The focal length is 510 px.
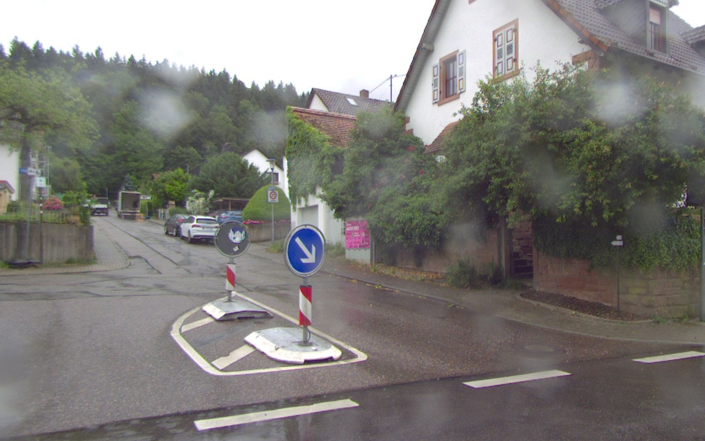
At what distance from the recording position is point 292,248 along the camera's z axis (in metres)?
6.65

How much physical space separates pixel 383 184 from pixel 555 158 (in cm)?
846

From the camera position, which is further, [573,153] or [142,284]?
[142,284]

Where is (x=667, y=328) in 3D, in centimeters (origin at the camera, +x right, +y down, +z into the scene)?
(578, 190, 902)

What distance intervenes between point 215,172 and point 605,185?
44981 mm

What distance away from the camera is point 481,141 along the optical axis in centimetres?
1120

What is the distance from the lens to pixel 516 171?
10.6m

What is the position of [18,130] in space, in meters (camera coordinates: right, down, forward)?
(-12.59, -3.27, 19.93)

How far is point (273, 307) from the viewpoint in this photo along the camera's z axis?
653cm

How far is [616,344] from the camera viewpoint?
1060cm

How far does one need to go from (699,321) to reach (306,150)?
18.1 metres

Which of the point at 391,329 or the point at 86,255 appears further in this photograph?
the point at 86,255

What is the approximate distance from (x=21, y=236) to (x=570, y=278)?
1593 centimetres

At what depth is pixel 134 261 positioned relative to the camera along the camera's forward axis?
762 inches

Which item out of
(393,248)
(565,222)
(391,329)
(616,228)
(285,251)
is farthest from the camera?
(393,248)

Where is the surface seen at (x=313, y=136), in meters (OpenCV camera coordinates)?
(-1.78, -3.69, 23.49)

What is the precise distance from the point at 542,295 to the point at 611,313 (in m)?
1.71

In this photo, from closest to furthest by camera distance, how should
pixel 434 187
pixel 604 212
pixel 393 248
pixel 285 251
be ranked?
pixel 285 251, pixel 604 212, pixel 434 187, pixel 393 248

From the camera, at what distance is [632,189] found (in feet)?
30.4

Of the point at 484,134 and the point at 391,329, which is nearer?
the point at 484,134

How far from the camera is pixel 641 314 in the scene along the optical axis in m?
10.0

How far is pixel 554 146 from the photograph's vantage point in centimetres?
1068

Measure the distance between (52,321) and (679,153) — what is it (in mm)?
11036
